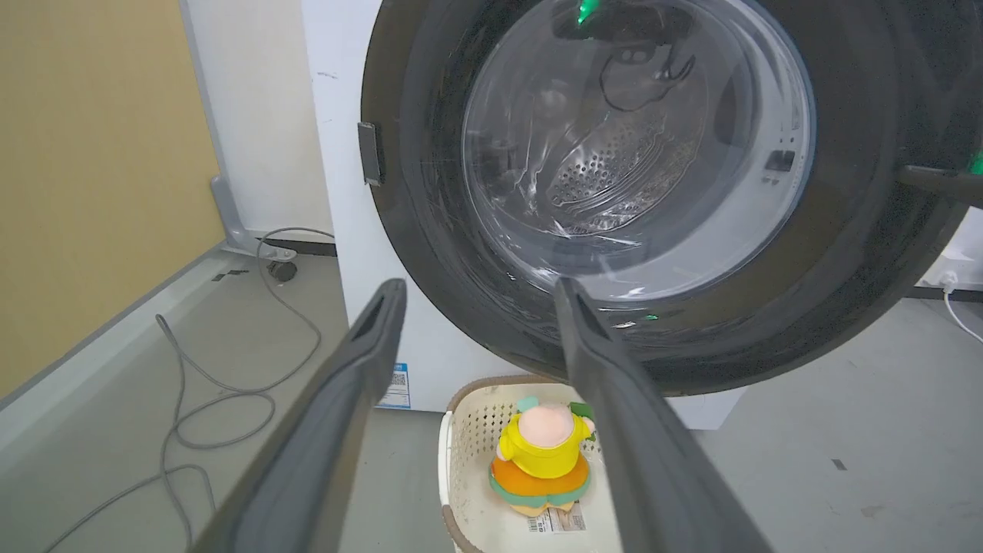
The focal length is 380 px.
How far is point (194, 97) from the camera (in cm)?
84.2
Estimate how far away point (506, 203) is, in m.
0.468
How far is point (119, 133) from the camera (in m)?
0.682
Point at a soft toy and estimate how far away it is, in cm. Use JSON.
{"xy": [537, 471], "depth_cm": 49.8}
